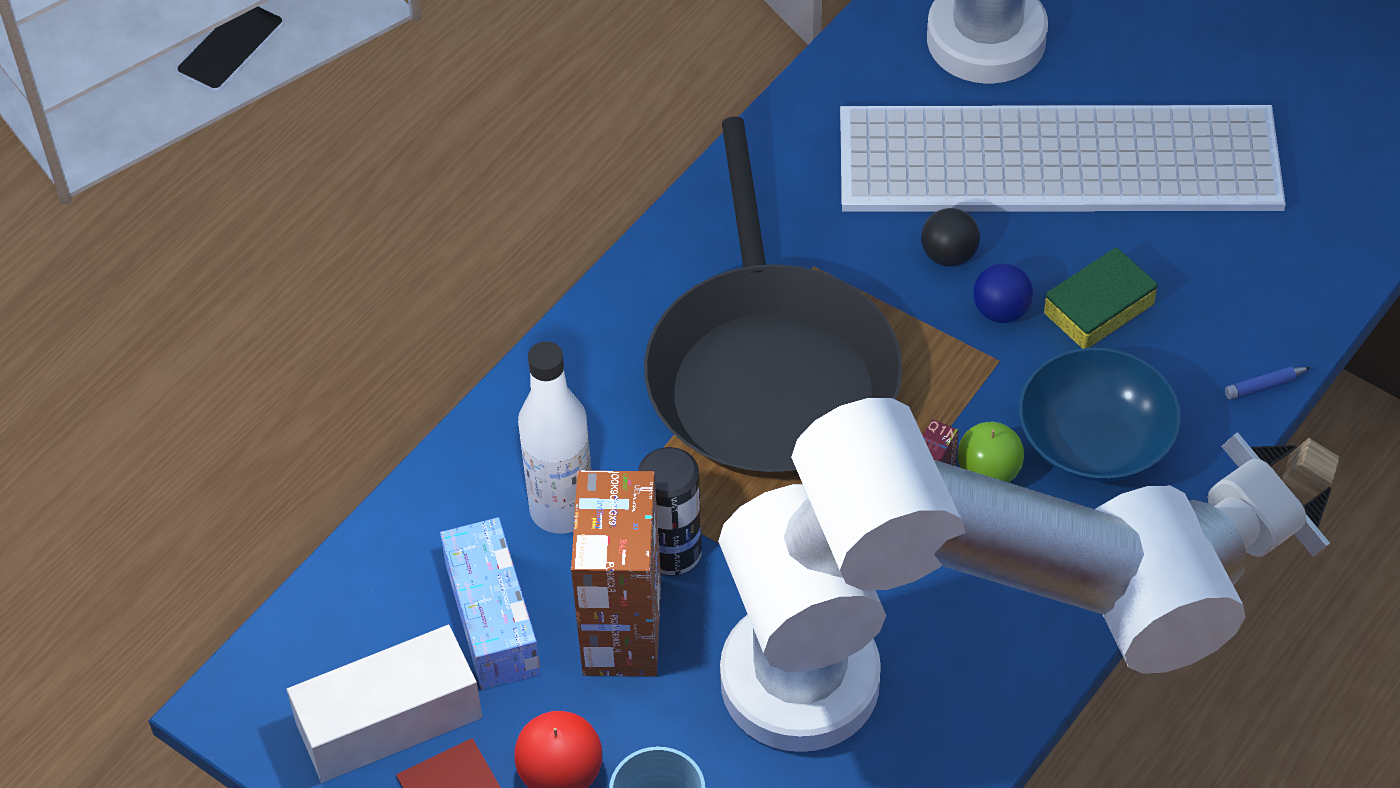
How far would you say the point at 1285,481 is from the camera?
2473 millimetres

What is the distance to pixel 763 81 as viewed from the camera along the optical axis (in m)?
3.77

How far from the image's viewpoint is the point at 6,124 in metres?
3.76

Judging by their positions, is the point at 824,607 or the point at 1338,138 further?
the point at 1338,138

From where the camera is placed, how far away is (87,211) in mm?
3664

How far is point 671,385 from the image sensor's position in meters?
2.66

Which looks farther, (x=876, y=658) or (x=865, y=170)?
(x=865, y=170)

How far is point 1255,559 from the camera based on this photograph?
3.31m

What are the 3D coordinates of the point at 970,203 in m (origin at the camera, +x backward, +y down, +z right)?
(-2.781, -0.187, 0.266)

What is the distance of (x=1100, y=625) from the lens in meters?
2.51

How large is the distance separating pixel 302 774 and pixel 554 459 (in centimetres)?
34.8

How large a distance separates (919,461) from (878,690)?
11.72 inches

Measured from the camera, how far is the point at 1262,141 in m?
2.81

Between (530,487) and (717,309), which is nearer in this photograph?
(530,487)

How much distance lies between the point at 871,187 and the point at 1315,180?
0.44 m

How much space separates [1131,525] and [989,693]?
0.25m

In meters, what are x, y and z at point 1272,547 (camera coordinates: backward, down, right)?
(-2.397, 0.130, 0.485)
